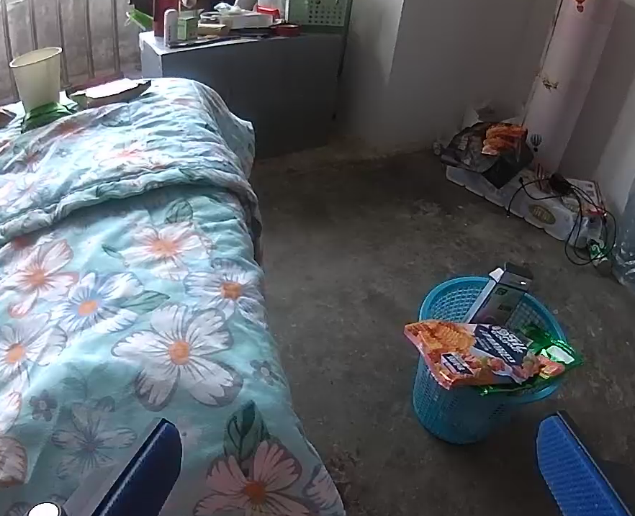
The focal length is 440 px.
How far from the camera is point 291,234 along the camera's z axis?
112.8 centimetres

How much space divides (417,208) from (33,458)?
119.4 centimetres

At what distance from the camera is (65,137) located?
0.426m

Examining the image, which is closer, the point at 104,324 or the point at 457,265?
the point at 104,324

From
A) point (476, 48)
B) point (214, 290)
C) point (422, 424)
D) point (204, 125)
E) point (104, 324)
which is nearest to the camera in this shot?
point (104, 324)

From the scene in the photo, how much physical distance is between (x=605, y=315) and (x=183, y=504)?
114.8 cm

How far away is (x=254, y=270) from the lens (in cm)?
32.8

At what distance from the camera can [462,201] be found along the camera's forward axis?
1.320m

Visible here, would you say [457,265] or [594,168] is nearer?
[457,265]

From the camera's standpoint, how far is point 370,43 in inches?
52.68

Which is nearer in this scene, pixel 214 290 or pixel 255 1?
pixel 214 290

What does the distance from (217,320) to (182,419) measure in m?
0.070

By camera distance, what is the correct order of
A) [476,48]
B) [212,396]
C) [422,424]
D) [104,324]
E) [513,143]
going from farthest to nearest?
1. [476,48]
2. [513,143]
3. [422,424]
4. [104,324]
5. [212,396]

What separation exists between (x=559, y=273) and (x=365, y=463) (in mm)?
787

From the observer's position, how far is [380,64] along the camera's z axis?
1.328 m

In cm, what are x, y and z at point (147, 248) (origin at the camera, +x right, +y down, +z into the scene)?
(-12.7, -0.9, 31.5)

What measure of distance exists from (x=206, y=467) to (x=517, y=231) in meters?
1.229

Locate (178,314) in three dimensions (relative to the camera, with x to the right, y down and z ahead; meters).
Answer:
(-0.086, 0.034, 0.264)

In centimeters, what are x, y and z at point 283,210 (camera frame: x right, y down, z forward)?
(-9.3, -13.0, 120.3)

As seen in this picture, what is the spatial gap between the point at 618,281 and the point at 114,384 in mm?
1335

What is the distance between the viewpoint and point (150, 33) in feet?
4.077

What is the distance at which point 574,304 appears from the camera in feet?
3.313

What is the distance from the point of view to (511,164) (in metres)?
1.222
